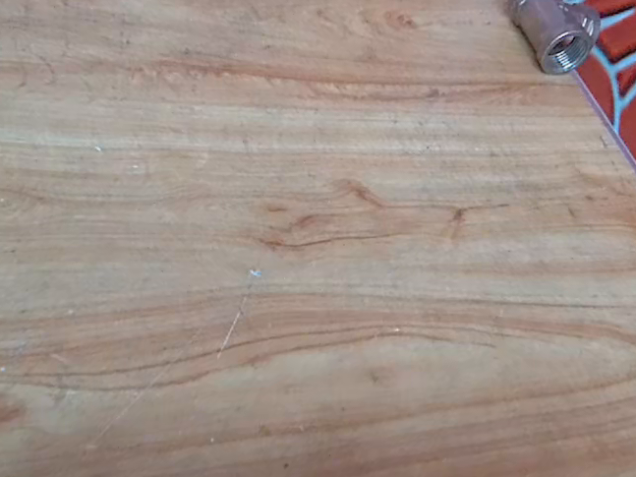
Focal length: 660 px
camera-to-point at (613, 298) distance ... 25.8 centimetres
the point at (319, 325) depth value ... 21.7 centimetres
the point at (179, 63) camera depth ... 27.9 centimetres
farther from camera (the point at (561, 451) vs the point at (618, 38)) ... the point at (618, 38)
